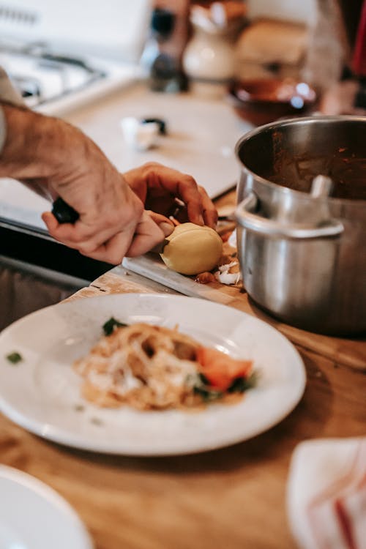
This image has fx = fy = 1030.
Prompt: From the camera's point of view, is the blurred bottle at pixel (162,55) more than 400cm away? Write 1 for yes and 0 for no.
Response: 0

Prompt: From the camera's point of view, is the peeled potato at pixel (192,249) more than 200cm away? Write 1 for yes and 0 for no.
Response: 0

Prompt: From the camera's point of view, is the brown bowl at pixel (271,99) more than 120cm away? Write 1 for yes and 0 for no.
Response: 1

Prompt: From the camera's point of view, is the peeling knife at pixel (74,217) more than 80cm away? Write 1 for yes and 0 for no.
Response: 1

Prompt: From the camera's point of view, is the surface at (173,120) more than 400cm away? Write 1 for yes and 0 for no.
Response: 0

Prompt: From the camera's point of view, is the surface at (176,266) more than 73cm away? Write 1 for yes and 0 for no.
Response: 1

